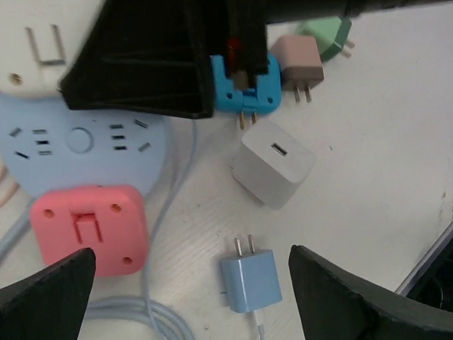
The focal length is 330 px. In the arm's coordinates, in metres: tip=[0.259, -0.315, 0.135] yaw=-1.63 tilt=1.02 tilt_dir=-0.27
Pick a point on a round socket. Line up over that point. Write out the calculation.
Round socket: pixel (78, 144)
Spot straight below the gripper: (148, 248)
Error right in the image ≈ -0.053 m
Error up in the image ≈ 0.060 m
Image right, in the arm's axes = (cos(yaw), sin(yaw)) = (cos(-1.63), sin(-1.63)) = (-0.059, -0.998)
Image up, in the arm's axes = (-sin(yaw), cos(yaw)) = (0.998, -0.059)
Move = error right · image right + error up · image up = -0.053 · (-0.059, -0.998) + 0.060 · (0.998, -0.059) = (0.063, 0.049) m
Goal = tip + move = (0.259, -0.315) + (0.063, 0.049) = (0.322, -0.266) m
Length of the move = √(0.063² + 0.049²) = 0.080 m
Lined up before moving (within 0.02 m)? 0.080 ≥ 0.02, so no
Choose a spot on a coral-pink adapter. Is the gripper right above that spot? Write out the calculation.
Coral-pink adapter: pixel (87, 228)
Spot straight below the gripper: (148, 248)
Error right in the image ≈ -0.046 m
Error up in the image ≈ 0.012 m
Image right, in the arm's axes = (cos(yaw), sin(yaw)) = (cos(-1.63), sin(-1.63)) = (-0.059, -0.998)
Image up, in the arm's axes = (-sin(yaw), cos(yaw)) = (0.998, -0.059)
Move = error right · image right + error up · image up = -0.046 · (-0.059, -0.998) + 0.012 · (0.998, -0.059) = (0.015, 0.045) m
Goal = tip + move = (0.259, -0.315) + (0.015, 0.045) = (0.274, -0.270) m
Length of the move = √(0.015² + 0.045²) = 0.047 m
Lined up (within 0.02 m)? 0.047 ≥ 0.02, so no
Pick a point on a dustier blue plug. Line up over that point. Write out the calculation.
Dustier blue plug: pixel (249, 280)
Spot straight below the gripper: (148, 248)
Error right in the image ≈ 0.077 m
Error up in the image ≈ -0.025 m
Image right, in the arm's axes = (cos(yaw), sin(yaw)) = (cos(-1.63), sin(-1.63)) = (-0.059, -0.998)
Image up, in the arm's axes = (-sin(yaw), cos(yaw)) = (0.998, -0.059)
Move = error right · image right + error up · image up = 0.077 · (-0.059, -0.998) + (-0.025) · (0.998, -0.059) = (-0.029, -0.075) m
Goal = tip + move = (0.259, -0.315) + (-0.029, -0.075) = (0.230, -0.390) m
Length of the move = √((-0.029)² + (-0.075)²) = 0.080 m
Lined up before moving (within 0.02 m)? 0.080 ≥ 0.02, so no
